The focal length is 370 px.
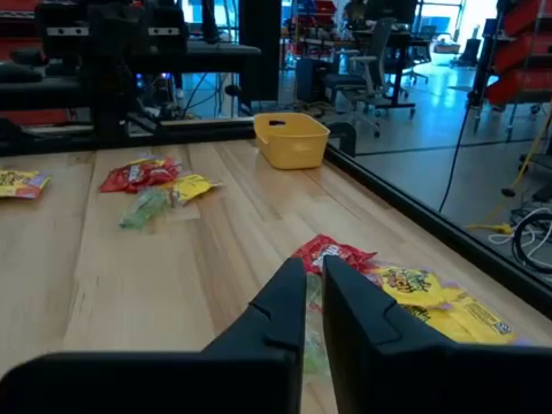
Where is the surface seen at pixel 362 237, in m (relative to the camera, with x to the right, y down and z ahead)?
(0.099, 0.035, 0.432)

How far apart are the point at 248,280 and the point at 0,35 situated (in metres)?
2.652

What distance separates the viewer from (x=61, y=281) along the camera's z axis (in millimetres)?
338

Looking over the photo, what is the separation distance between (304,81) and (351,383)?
15.665 ft

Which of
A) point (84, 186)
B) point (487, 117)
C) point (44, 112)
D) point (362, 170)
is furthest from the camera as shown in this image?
point (487, 117)

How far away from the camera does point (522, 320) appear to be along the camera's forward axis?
31.9cm

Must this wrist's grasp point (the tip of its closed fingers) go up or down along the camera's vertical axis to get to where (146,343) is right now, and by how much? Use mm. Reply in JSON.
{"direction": "down", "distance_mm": 83}

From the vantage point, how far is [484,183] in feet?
9.376

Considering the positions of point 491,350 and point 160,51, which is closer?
point 491,350

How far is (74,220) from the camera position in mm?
439

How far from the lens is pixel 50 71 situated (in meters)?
0.997

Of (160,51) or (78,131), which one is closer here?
(160,51)

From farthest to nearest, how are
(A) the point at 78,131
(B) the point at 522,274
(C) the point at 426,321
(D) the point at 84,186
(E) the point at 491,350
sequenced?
(A) the point at 78,131, (D) the point at 84,186, (B) the point at 522,274, (C) the point at 426,321, (E) the point at 491,350

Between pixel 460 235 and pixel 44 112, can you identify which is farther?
pixel 44 112

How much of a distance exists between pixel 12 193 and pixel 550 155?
3.746 m

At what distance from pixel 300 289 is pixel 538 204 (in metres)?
3.024

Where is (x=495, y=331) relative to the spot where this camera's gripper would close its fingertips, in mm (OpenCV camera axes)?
(163, 79, 185)

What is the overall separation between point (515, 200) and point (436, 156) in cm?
90.0

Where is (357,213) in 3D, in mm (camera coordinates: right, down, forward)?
(104, 8, 486)

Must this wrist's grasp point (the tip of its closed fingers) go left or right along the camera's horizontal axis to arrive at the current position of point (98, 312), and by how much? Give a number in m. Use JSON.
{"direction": "left", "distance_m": 0.156}

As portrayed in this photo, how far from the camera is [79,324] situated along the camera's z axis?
29.1 cm

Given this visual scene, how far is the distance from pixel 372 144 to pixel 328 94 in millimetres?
1262

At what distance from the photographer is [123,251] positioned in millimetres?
386

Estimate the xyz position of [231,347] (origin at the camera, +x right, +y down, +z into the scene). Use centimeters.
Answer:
(-0.7, 2.2, 5.8)

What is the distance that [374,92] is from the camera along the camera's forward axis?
145.05 inches

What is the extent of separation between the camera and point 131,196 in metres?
0.503

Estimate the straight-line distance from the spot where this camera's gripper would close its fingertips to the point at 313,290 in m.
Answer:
0.225
